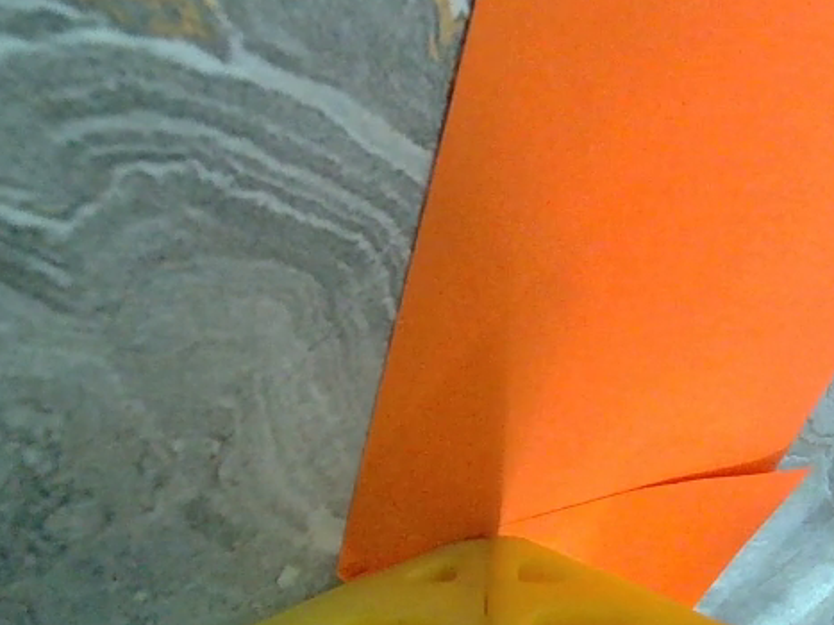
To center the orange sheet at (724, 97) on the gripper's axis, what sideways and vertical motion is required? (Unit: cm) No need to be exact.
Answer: Right 3 centimeters, up 6 centimeters
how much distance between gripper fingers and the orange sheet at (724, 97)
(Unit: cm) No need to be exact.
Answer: Approx. 7 centimeters
